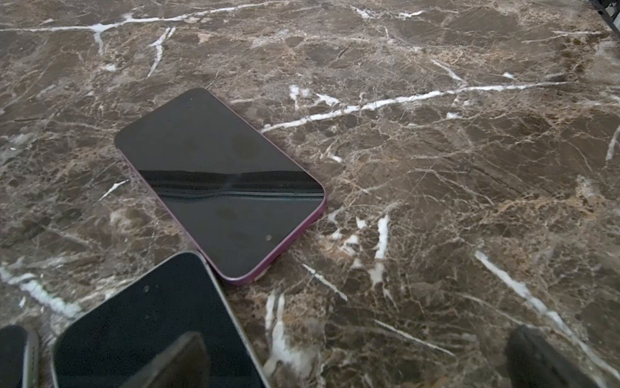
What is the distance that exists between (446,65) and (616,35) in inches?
6.94

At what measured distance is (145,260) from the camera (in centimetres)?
19.1

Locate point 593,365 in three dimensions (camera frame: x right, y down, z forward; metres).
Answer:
(0.132, 0.075, 0.130)

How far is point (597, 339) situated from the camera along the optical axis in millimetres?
135

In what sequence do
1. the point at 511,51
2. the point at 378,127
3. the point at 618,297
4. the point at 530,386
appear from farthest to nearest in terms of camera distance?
the point at 511,51
the point at 378,127
the point at 618,297
the point at 530,386

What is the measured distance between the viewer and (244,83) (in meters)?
0.26

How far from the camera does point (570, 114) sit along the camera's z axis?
0.667 ft

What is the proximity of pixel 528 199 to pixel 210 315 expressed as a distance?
0.19 meters

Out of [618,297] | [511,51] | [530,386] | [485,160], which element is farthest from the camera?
[511,51]

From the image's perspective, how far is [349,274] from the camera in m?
0.17

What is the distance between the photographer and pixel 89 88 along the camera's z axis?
27.6 centimetres

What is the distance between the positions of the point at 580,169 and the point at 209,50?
1.010ft

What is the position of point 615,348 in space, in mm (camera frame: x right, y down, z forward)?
(146, 69, 132)

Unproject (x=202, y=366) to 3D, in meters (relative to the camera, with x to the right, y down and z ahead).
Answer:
(-0.031, 0.048, 0.104)

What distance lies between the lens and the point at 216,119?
229 millimetres

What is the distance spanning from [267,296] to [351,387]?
2.25 inches

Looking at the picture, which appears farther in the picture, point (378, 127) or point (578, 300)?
point (378, 127)

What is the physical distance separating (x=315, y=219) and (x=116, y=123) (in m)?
0.17

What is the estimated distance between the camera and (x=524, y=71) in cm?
23.1

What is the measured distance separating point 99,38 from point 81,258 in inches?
8.48

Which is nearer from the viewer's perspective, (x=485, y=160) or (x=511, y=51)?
(x=485, y=160)

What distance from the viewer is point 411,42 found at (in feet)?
0.88

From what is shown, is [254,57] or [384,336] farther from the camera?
[254,57]
